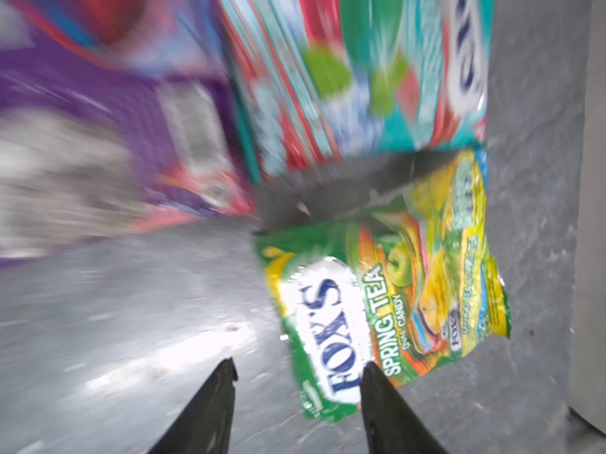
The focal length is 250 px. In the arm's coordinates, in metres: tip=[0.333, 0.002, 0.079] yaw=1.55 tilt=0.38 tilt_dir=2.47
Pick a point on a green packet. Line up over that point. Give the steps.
Green packet: at (386, 286)
Going straight down, the gripper lands at: (287, 323)
Gap right in the image ≈ 0.055 m
Gap up in the image ≈ 0.014 m
Image right, in the arm's axes = (cos(yaw), sin(yaw)) = (cos(1.55), sin(1.55)) = (0.021, 1.000)
Image up, in the arm's axes = (-sin(yaw), cos(yaw)) = (-1.000, 0.021)
Move = gap right · image right + gap up · image up = 0.055 · (0.021, 1.000) + 0.014 · (-1.000, 0.021) = (-0.013, 0.055) m
New position = tip + move = (0.333, 0.002) + (-0.013, 0.055) = (0.320, 0.057) m
Length of the move = √((-0.013)² + 0.055²) = 0.057 m
Already lined up (within 0.02 m)? 0.057 ≥ 0.02, so no
